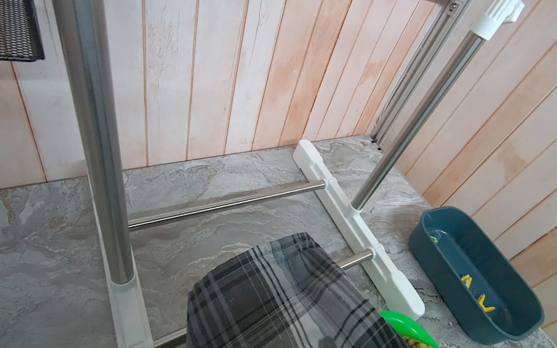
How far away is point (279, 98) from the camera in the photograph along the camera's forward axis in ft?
1.93

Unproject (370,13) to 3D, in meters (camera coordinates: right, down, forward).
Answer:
(0.178, -0.284, 0.557)

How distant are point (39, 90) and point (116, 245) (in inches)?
9.41

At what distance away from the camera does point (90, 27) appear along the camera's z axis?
16.3 cm

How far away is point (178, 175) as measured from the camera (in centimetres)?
52.9

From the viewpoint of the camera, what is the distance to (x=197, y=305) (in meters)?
0.21

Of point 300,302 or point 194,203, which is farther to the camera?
point 194,203

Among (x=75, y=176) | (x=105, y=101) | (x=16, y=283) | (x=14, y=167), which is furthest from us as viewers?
(x=75, y=176)

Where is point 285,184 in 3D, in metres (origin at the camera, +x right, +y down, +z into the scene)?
(0.017, 0.021, 0.589)

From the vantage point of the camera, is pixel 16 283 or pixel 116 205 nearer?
pixel 116 205

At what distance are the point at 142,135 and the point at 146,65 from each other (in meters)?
0.11

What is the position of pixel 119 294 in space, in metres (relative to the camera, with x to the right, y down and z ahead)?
(-0.174, 0.125, 0.340)

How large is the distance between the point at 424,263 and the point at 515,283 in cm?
18.9

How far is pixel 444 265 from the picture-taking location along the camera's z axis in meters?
0.49

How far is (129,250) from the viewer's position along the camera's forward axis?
12.20 inches

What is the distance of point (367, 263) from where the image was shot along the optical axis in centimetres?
48.9

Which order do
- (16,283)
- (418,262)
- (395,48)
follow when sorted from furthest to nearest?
(395,48)
(418,262)
(16,283)

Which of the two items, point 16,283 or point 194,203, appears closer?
point 16,283

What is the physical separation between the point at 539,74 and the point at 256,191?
58.2cm

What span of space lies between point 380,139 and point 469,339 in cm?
49.4

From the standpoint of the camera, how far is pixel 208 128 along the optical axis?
0.55 m

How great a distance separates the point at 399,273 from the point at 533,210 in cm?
36.6

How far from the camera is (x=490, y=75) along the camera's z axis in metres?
0.60
